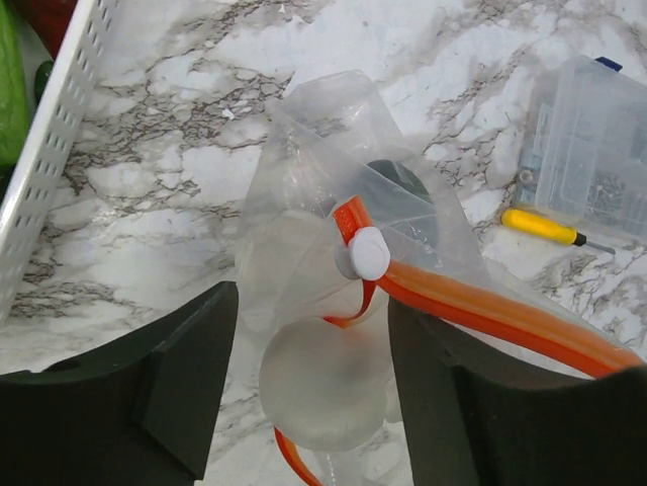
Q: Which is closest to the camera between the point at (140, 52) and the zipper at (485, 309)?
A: zipper at (485, 309)
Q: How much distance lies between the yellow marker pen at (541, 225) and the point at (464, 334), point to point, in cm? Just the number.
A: 31.9
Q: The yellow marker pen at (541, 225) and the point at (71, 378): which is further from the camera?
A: yellow marker pen at (541, 225)
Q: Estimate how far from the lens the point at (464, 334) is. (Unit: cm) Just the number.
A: 9.6
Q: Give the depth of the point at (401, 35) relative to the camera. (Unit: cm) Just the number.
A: 31.8
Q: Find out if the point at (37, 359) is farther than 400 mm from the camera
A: no
